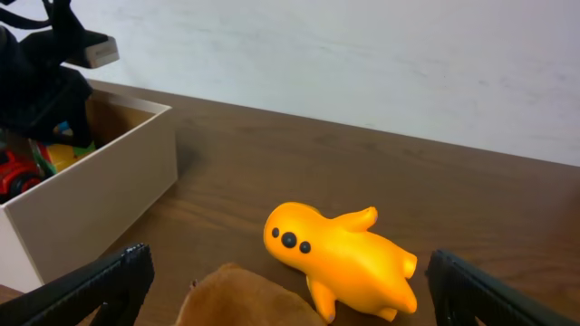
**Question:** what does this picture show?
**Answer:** a shiny yellow-orange toy on a brown wooden surface next to a pale box of colourful items, with black robot parts around the edges.

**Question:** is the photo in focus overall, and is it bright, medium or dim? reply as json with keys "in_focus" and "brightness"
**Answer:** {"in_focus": true, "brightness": "medium"}

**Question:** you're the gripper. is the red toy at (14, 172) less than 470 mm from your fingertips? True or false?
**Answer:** true

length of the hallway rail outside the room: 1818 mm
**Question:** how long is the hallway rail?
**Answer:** 1818 mm

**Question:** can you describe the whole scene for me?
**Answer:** a yellow-orange toy with two dark eyes lies on a dark brown wooden surface, with a brown object partly visible at the bottom edge. on the left there's a pale box with some colourful things inside, and a black mechanical arm or gripper reaches in over it. the wall behind is plain white, and dark gripper fingers poke in at the lower edges.

